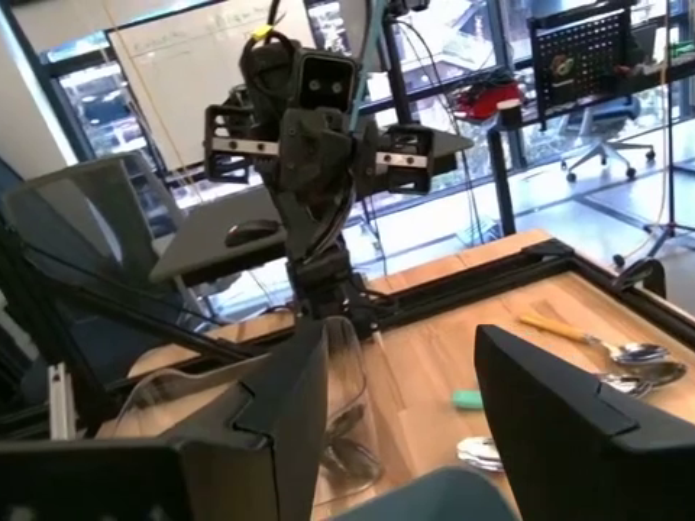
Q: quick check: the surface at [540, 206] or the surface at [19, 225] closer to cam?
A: the surface at [19, 225]
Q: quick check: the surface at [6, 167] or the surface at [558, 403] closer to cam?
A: the surface at [558, 403]
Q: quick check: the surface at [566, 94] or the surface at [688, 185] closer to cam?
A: the surface at [566, 94]
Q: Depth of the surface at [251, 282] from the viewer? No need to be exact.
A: 2.7 m
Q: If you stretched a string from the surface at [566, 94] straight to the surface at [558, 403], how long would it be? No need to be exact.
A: 2.4 m
